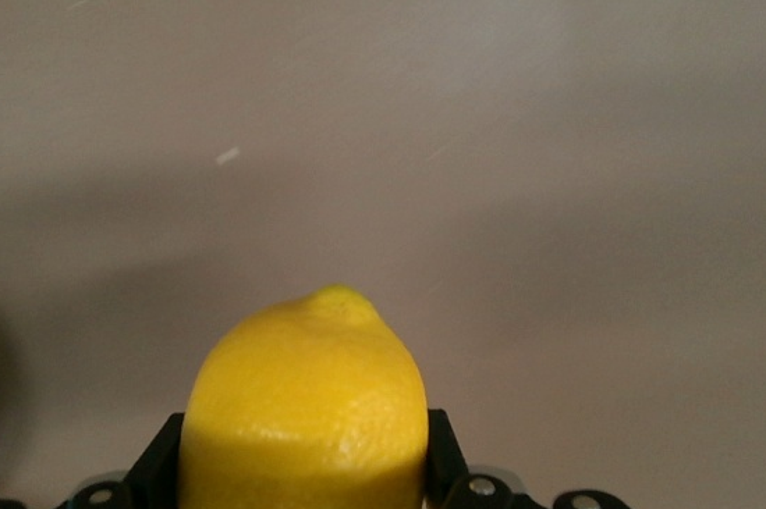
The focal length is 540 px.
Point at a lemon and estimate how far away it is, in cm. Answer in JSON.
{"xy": [304, 449], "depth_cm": 11.7}
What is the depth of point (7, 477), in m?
0.334
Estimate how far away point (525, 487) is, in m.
0.365
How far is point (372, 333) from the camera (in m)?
0.142
